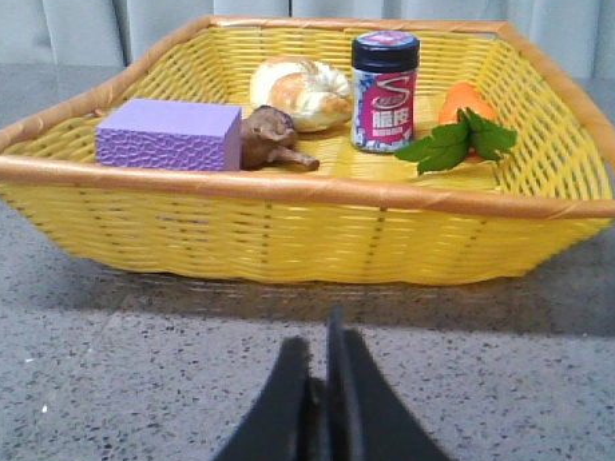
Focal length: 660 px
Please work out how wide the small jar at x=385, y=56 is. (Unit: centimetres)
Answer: roughly 4.1 cm
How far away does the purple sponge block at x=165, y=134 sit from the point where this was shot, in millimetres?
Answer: roughly 303 mm
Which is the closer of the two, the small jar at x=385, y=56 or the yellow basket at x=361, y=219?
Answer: the yellow basket
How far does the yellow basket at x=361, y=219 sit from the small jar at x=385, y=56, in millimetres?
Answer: roughly 215 mm
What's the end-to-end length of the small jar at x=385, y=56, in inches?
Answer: roughly 3.3 in
